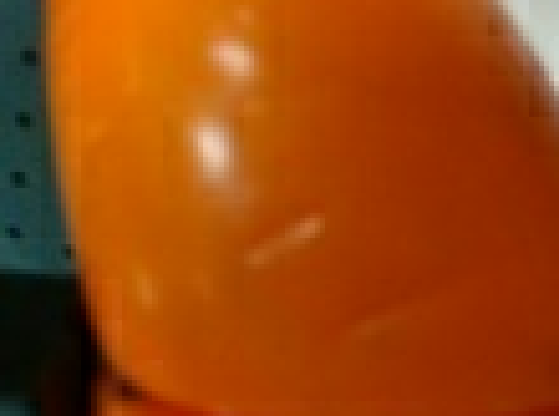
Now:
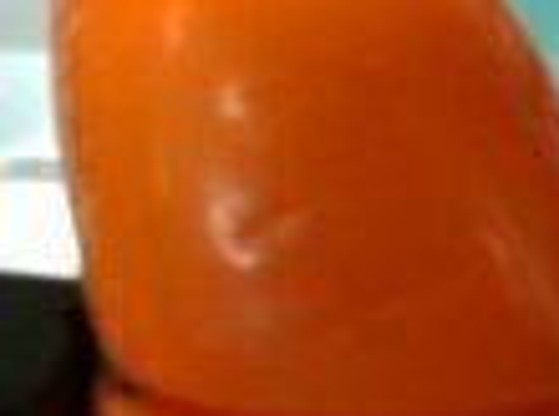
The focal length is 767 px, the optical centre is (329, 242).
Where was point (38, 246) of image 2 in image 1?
out of view
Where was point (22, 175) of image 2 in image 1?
out of view
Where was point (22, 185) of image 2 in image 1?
out of view
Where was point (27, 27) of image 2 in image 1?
out of view
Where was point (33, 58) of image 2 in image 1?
out of view
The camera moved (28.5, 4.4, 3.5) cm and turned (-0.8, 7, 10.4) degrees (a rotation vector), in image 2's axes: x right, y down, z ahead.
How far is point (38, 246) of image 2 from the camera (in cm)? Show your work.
In image 1: out of view, so can't triangulate
Estimated depth ≈ 17.0 cm
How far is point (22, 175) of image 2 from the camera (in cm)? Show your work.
In image 1: out of view, so can't triangulate
Estimated depth ≈ 16.5 cm
